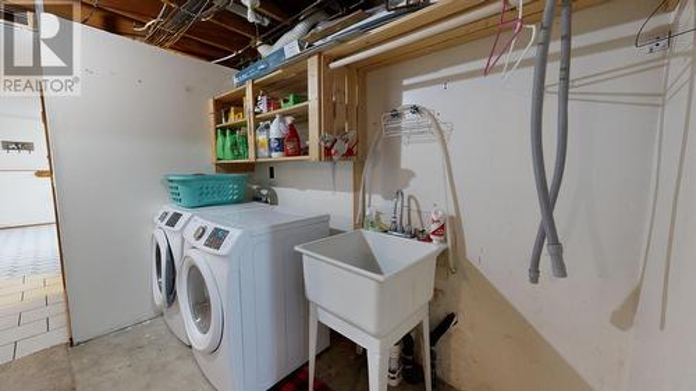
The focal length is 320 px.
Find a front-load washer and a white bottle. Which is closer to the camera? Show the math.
Front-load washer: pixel (248, 295), depth ≈ 160.7 cm
White bottle: pixel (277, 137), depth ≈ 201.2 cm
Depths: 160.7 < 201.2
Closer: front-load washer
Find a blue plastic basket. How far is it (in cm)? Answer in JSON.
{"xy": [206, 189], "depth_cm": 228.0}
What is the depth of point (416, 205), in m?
1.778
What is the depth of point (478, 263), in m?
1.609
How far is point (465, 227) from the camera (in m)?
1.633
